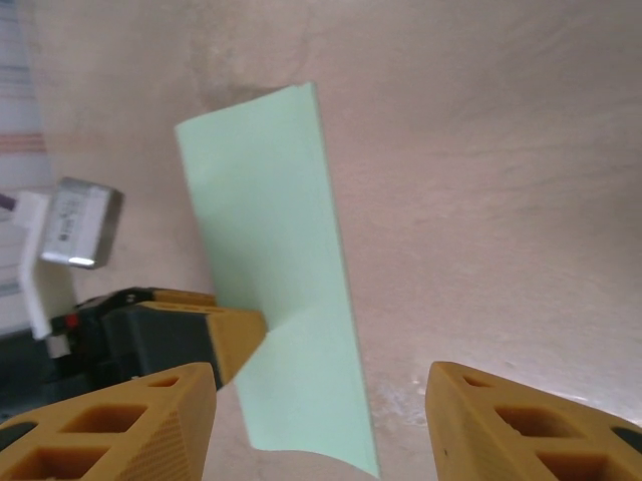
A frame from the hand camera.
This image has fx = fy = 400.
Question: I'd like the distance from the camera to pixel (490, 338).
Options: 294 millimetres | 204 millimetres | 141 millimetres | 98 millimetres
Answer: 141 millimetres

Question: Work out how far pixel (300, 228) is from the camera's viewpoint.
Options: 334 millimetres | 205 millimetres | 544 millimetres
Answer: 205 millimetres

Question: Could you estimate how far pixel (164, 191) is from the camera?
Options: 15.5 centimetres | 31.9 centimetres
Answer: 31.9 centimetres

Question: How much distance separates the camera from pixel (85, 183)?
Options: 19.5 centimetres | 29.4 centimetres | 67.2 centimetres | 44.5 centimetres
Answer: 19.5 centimetres

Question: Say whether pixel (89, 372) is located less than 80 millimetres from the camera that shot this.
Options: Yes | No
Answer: No

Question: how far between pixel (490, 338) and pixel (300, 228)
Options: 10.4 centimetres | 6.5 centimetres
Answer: 10.4 centimetres

